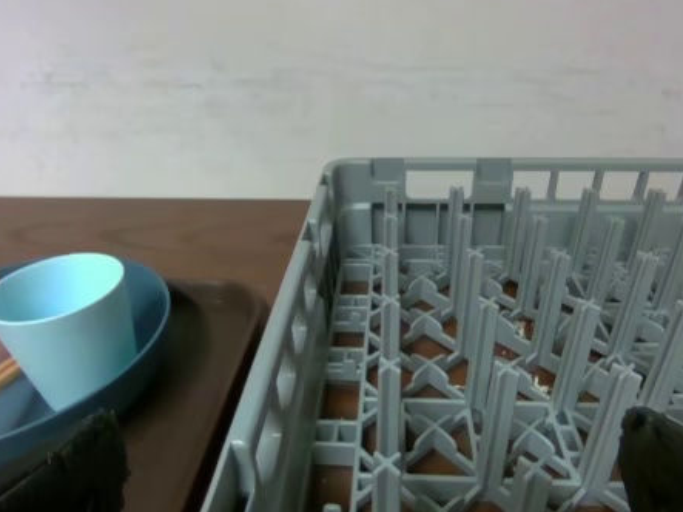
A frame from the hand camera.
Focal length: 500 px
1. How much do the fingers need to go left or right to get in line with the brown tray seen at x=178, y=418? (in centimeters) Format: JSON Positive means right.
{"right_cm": -12.0}
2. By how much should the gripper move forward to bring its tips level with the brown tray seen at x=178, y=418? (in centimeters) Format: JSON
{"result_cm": 18.3}
